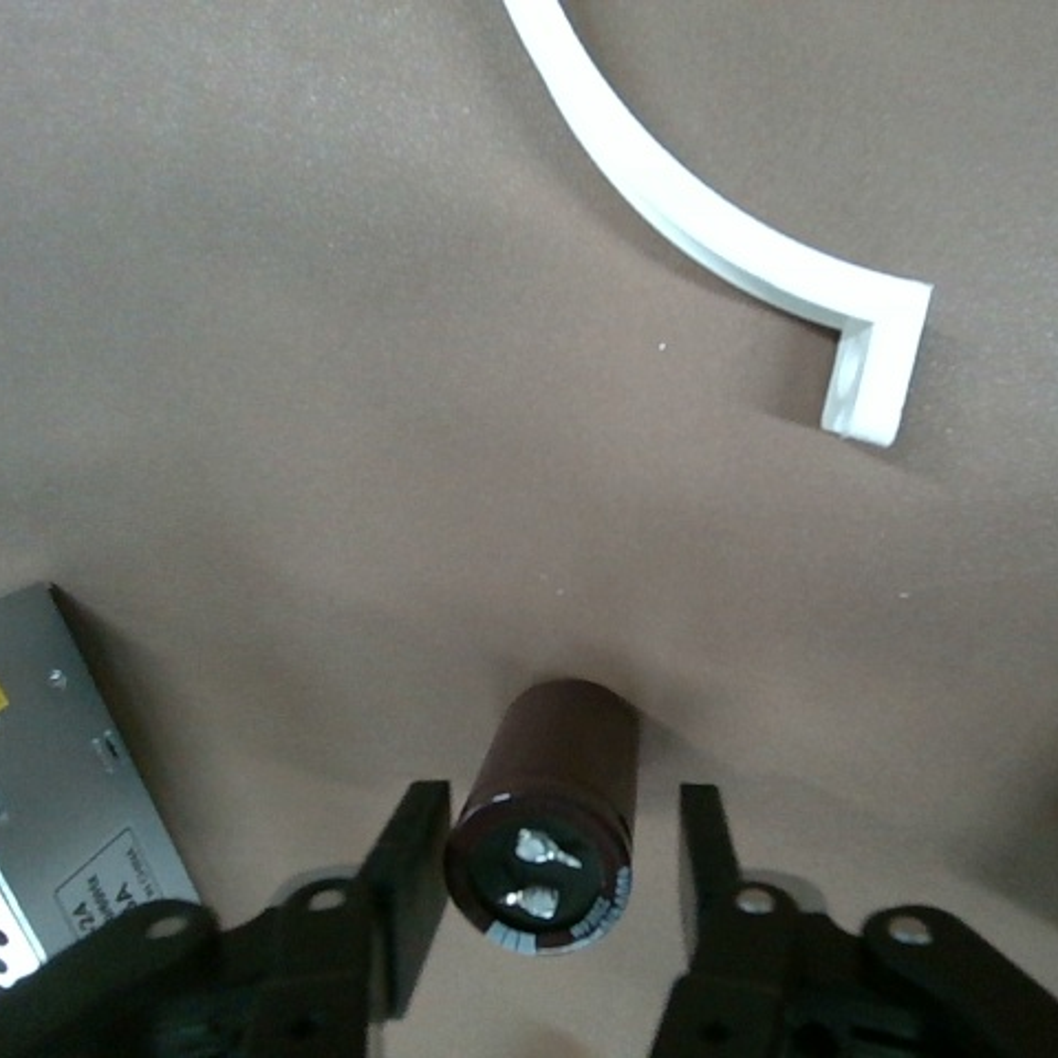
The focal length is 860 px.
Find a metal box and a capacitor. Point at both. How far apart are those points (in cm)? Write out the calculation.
Metal box: pixel (3, 772), depth ≈ 15.4 cm
Capacitor: pixel (545, 818), depth ≈ 13.0 cm
Offset in the image plane ≈ 10.1 cm
Depth offset = 15.4 − 13.0 = 2.4 cm
Straight-line distance = √(offset in the image plane² + depth offset²) = √(10.1² + 2.4²) = 10.4 cm
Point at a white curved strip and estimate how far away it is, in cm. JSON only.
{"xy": [719, 221], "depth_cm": 12.9}
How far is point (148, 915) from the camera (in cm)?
10.9
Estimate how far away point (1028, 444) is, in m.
0.155
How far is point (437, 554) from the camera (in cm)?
16.9
